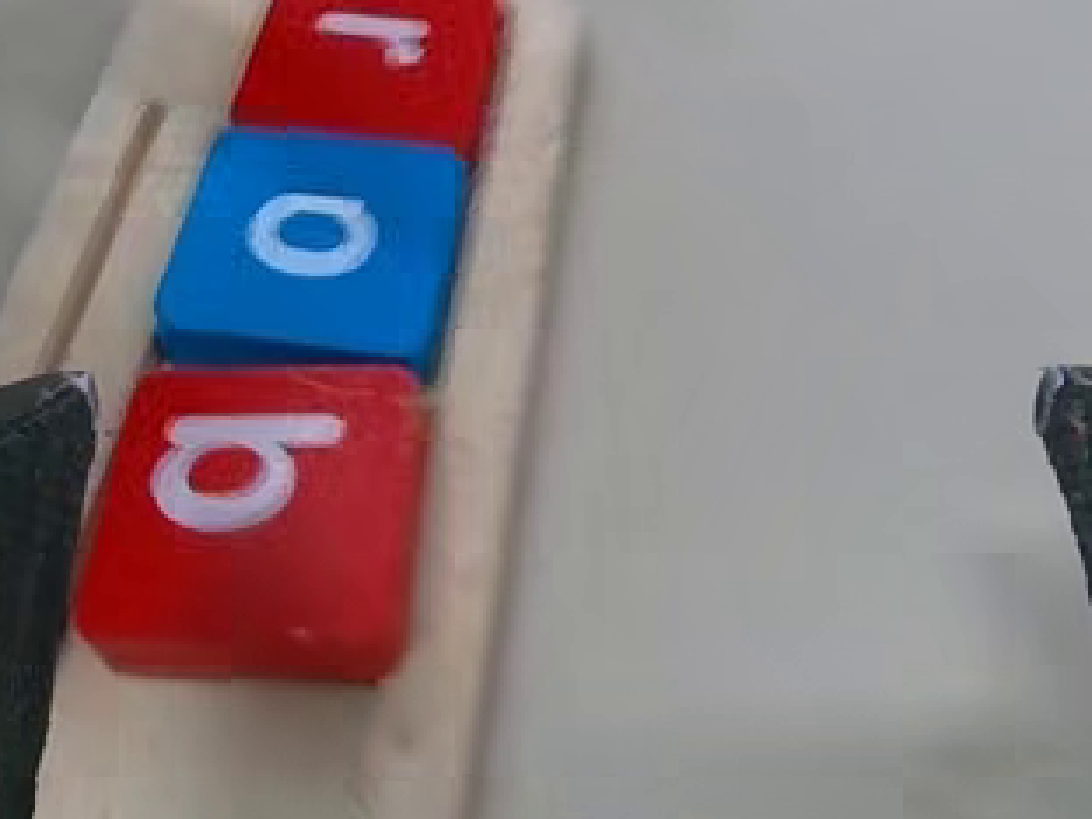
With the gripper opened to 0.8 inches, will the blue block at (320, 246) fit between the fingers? no
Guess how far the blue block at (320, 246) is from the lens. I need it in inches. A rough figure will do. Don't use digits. six inches
